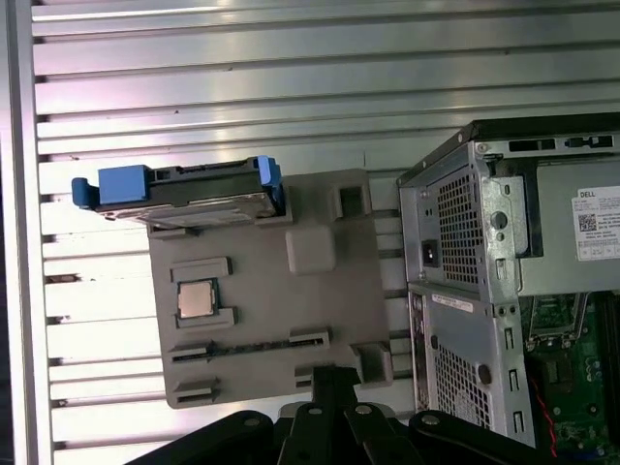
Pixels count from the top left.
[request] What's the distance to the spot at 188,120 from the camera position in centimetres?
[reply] 38.3 centimeters
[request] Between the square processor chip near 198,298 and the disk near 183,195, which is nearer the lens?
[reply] the disk
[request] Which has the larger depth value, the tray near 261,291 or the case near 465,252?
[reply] the tray
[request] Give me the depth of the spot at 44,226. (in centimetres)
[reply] 37.4 centimeters
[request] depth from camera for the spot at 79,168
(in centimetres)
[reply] 37.8 centimeters
